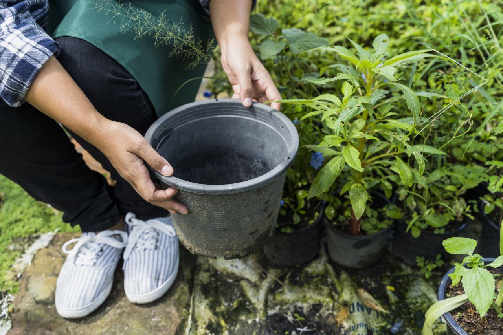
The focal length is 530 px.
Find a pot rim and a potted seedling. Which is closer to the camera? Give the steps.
Pot rim: pixel (229, 186), depth ≈ 81.4 cm
Potted seedling: pixel (306, 164), depth ≈ 109.7 cm
Compare the depths: 81.4 < 109.7
Closer: pot rim
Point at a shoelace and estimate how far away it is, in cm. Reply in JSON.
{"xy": [93, 246], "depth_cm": 113.4}
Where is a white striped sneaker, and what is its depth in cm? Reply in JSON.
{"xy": [150, 258], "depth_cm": 111.3}
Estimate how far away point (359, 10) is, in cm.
149.5
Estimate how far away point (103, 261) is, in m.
1.119
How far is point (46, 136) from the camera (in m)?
0.979
